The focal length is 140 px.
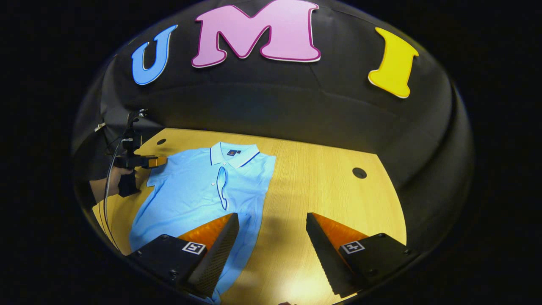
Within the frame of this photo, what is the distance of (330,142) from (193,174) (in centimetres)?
49.3

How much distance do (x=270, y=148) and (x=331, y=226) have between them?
0.41 m

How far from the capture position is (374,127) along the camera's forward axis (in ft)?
1.21

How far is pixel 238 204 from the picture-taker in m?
0.28

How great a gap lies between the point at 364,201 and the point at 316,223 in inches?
11.08

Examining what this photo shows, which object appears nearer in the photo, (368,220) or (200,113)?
(368,220)

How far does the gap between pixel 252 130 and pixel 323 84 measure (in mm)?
324

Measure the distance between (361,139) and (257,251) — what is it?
51.8cm

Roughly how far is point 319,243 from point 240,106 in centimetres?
45.1

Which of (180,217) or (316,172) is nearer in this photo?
(180,217)

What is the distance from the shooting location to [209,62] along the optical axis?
26.9 cm

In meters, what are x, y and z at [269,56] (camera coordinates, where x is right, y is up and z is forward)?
(-0.005, 0.286, 0.257)

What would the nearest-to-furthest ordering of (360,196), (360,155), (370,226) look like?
(370,226), (360,196), (360,155)

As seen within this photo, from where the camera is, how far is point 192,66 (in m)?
0.28

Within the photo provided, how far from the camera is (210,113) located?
46.4 centimetres

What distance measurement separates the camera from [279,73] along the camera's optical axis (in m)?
0.30

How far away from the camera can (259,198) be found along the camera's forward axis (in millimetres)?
304

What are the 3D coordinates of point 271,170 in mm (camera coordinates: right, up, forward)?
(0, -47, 386)

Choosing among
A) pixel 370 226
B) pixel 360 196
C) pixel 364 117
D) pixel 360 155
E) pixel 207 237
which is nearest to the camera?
pixel 207 237

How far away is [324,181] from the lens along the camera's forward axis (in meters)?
0.36

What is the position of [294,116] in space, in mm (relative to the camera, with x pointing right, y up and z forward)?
(73, 145, 421)

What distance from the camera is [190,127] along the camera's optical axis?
0.57 metres

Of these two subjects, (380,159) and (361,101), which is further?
(380,159)
